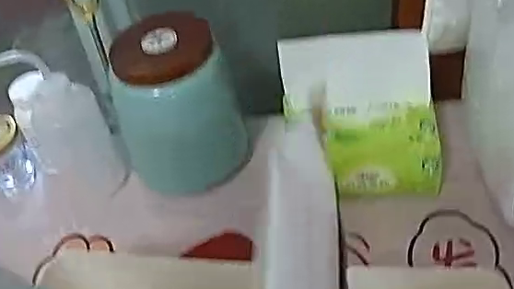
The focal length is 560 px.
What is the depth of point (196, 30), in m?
0.44
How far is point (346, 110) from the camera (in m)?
0.46
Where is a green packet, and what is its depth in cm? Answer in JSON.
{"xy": [377, 151], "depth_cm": 44.7}
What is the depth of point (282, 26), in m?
0.53
